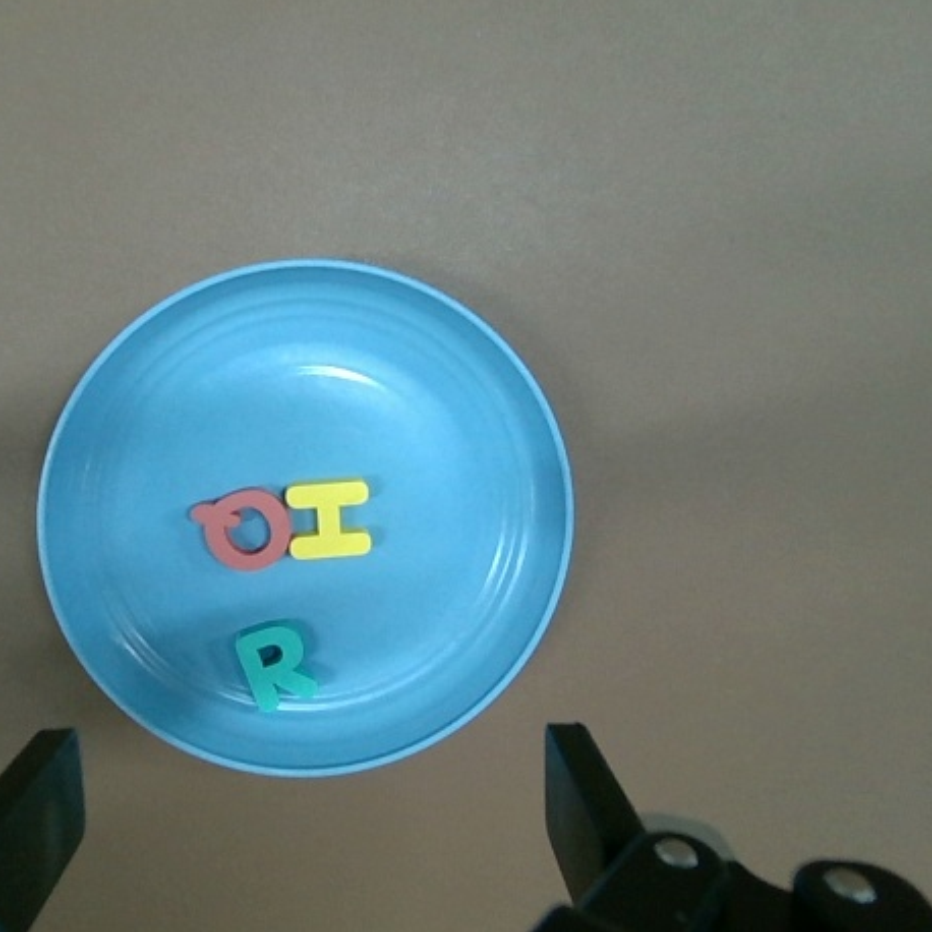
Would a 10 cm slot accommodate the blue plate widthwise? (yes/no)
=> No
